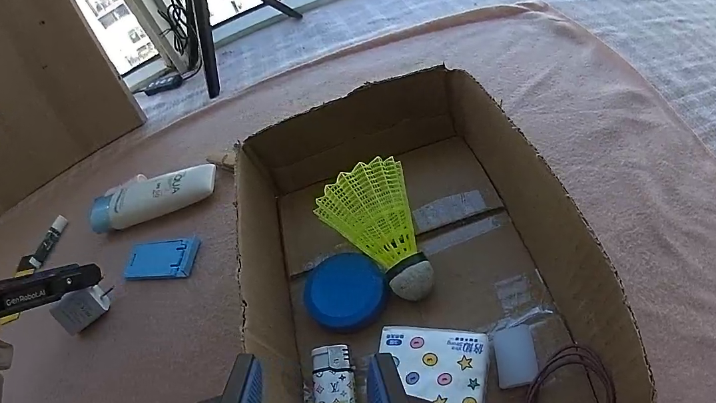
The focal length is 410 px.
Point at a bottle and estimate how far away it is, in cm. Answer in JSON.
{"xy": [138, 202], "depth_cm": 36.3}
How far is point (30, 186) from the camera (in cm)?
54.6
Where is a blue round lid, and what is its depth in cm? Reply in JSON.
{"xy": [345, 292], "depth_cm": 24.5}
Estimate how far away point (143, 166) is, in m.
0.44
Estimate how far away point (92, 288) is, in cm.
31.2
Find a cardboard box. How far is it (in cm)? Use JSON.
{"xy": [508, 244], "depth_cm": 23.7}
